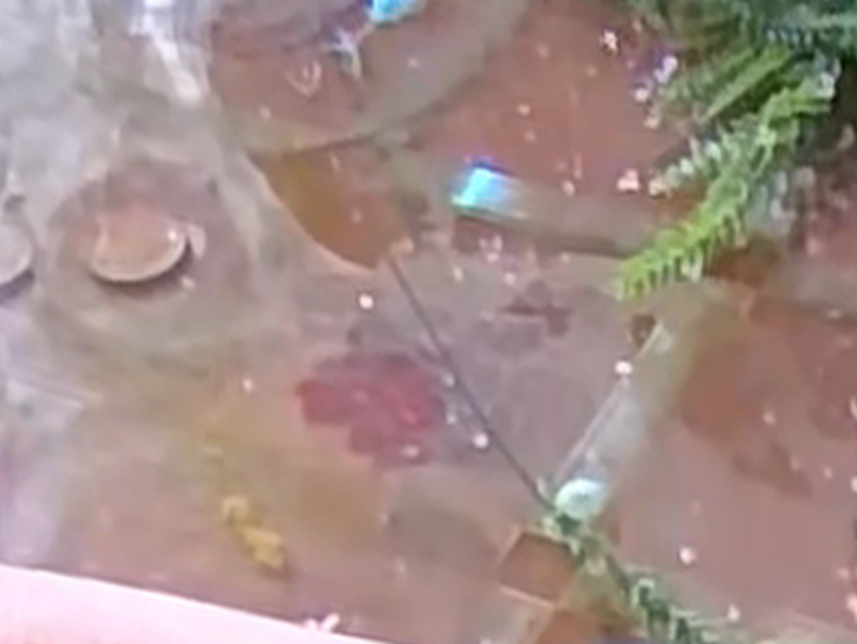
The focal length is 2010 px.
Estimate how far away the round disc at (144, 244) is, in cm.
39.5
